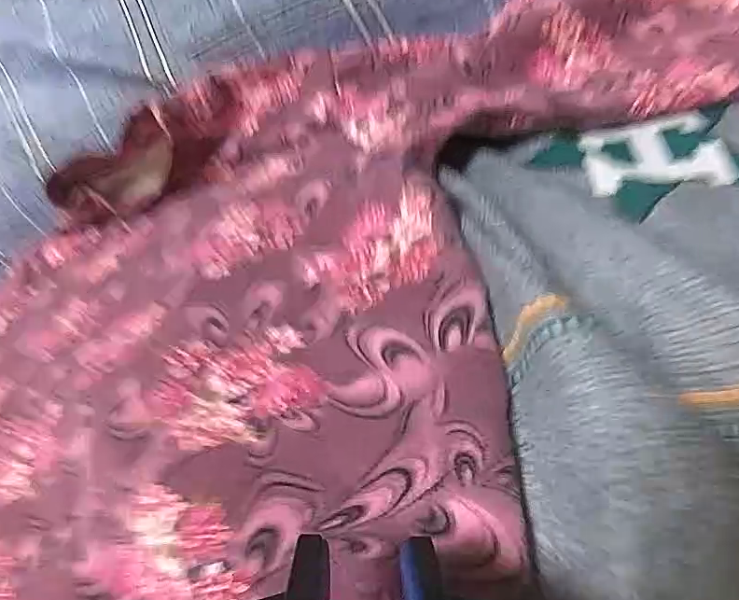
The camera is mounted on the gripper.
(1) What distance separates the spot at [80, 102] from the spot at [530, 95], in centimetres?
Solution: About 34.7 centimetres.
(2) Let me check the distance from the spot at [515, 439] to the spot at [128, 506]. Report lengths in centimetres.
Solution: The distance is about 13.2 centimetres.
(3) Report the depth value at the spot at [530, 95]. Report lengths in centimetres.
Solution: Close to 23.8 centimetres.
(4) Who is nearer to the camera, the spot at [128, 506] or the spot at [34, 429]?
Solution: Going with the spot at [128, 506].
(5) The spot at [80, 102] closer than 30 centimetres to the lens?
Solution: no
(6) I'd like the distance from the camera to the spot at [515, 439]. Report lengths in centimetres.
Solution: It's roughly 14.7 centimetres from the lens.
(7) Tell me the distance between the spot at [594, 201] and the spot at [34, 429]. Report lengths in centimetres.
Solution: Close to 27.8 centimetres.
